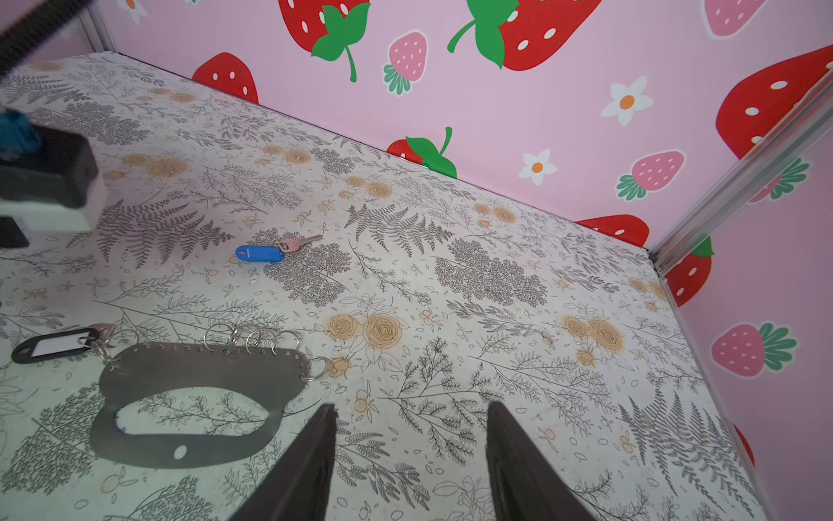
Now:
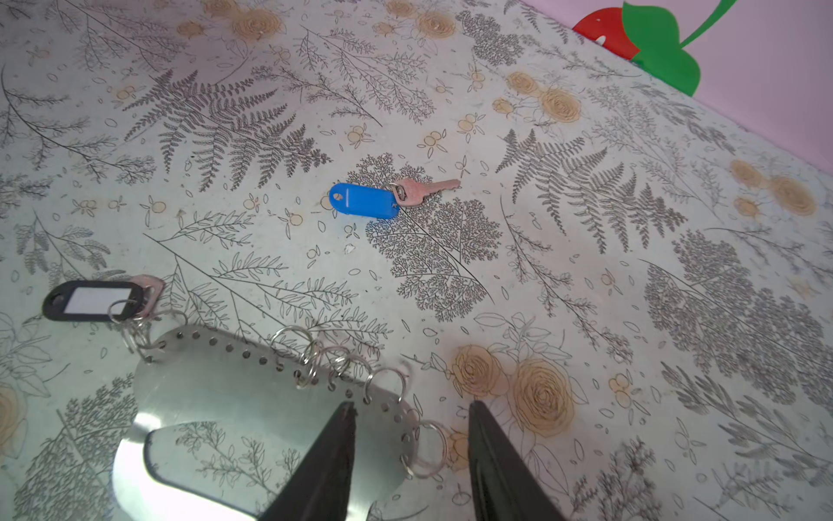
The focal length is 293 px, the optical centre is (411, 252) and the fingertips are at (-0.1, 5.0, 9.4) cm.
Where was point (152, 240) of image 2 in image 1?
[101, 303]
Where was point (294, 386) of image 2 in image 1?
[224, 358]
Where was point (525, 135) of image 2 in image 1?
[360, 207]
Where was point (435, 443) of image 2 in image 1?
[321, 367]
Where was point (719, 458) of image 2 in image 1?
[479, 336]
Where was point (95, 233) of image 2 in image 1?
[49, 307]
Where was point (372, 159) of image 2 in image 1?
[262, 232]
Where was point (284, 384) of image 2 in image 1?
[216, 359]
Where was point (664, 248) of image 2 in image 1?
[443, 248]
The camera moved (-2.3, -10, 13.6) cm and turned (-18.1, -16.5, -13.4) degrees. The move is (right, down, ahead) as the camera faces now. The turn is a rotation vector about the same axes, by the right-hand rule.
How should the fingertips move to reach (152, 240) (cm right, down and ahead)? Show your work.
Same point in image 1: (101, 303)
Lens distortion: small
Corrected for the turn = (101, 303) rotated by (18.1, 16.5, 13.4) degrees = (242, 157)
Disparity in x = 242 - 152 = 90 px
Pixels from centre = 242 - 411 = -169 px
Depth = (focal length * move right - pixels from centre * move ahead) / disparity = (293 * (-2.3) - (-169) * 13.6) / 90 = (-673.9 - (-2298.4)) / 90 = 1624.5 / 90 = 18.1 cm
Right of the camera = (x - centre x) * depth / focal length = (152 - 411) * 18.1 / 293 = -16.0 cm
Down from the camera = (y - centre y) * depth / focal length = (240 - 252) * 18.1 / 293 = -0.7 cm
From the fingertips = (right, down, depth) - fingertips = (-16.0, -0.7, 18.1) - (-0.1, 5.0, 9.4) = (-15.9, -5.7, 8.7) cm
Between the fingers? no
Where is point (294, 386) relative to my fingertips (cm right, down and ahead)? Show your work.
Same point in image 1: (224, 358)
Lens distortion: small
Corrected for the turn = (224, 358) rotated by (18.1, 16.5, 13.4) degrees = (325, 225)
Disparity in y = 225 - 386 = -161 px
Pixels from centre = 225 - 252 = -27 px
Depth = (focal length * move down - pixels from centre * move ahead) / disparity = (293 * (-10) - (-27) * 13.6) / (-161) = (-2930 - (-367.2)) / (-161) = -2562.8 / (-161) = 15.9 cm
Right of the camera: about -6.4 cm
Down from the camera: about 6.8 cm
From the fingertips = (right, down, depth) - fingertips = (-6.4, 6.8, 15.9) - (-0.1, 5.0, 9.4) = (-6.3, 1.8, 6.5) cm
Between the fingers? no
